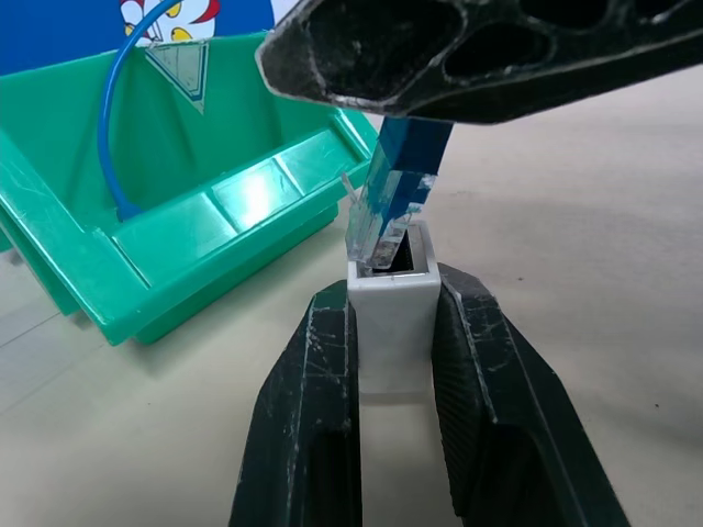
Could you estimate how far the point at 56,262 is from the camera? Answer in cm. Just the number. 10.9
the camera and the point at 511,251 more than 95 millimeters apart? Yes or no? yes
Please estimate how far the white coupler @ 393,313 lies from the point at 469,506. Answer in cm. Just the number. 3.5
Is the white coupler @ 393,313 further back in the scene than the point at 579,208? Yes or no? no
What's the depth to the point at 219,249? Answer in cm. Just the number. 12.8
